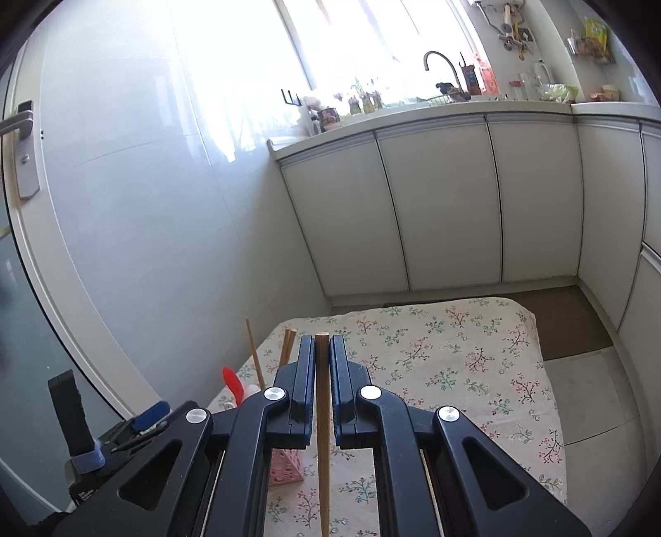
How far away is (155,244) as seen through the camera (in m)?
0.49

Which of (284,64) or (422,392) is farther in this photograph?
(284,64)

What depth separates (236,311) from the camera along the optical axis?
2.334 feet

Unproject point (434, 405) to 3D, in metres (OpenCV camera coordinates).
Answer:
(0.174, 0.196, 0.330)

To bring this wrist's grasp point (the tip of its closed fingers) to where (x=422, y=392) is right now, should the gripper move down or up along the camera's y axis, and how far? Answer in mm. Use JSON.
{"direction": "down", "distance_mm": 148}

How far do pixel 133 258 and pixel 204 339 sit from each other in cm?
27.8

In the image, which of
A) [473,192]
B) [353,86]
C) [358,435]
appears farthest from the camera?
[353,86]

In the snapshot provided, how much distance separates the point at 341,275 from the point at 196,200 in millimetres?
701

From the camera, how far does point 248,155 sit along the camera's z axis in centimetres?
79.1

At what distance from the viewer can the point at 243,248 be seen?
2.499ft

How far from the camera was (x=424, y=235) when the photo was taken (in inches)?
34.91

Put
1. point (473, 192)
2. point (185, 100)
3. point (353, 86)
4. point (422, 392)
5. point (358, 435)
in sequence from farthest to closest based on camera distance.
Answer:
point (353, 86)
point (473, 192)
point (185, 100)
point (422, 392)
point (358, 435)

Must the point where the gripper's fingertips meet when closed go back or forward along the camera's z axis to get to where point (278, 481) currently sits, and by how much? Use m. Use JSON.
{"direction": "forward", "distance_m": 0.143}

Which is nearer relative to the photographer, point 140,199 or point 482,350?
point 482,350

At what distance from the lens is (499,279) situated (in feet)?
2.77

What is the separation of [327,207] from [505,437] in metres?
0.93

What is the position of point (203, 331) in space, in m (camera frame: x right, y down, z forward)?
(-0.308, 0.137, 0.598)

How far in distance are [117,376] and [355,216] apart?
0.90 meters

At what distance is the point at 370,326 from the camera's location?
53.8 centimetres

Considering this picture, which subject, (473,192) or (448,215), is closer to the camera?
(473,192)

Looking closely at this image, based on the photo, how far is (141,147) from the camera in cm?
43.3

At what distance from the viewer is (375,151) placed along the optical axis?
2.609ft

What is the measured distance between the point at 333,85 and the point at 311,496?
176.8 cm

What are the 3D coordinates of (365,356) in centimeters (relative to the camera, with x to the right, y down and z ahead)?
(8.3, 15.0, 47.2)

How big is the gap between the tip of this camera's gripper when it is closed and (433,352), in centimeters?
36.7

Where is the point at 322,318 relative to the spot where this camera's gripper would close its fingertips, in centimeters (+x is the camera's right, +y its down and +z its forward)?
(0.0, 6.0, 49.4)

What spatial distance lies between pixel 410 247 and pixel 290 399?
0.94 metres
